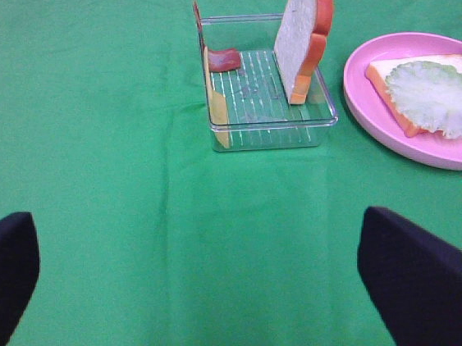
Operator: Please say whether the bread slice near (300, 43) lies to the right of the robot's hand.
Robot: yep
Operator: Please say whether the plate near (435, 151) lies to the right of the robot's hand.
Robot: yep
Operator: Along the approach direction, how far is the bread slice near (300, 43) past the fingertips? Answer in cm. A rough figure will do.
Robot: 35
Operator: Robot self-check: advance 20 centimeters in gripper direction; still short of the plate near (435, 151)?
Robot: yep
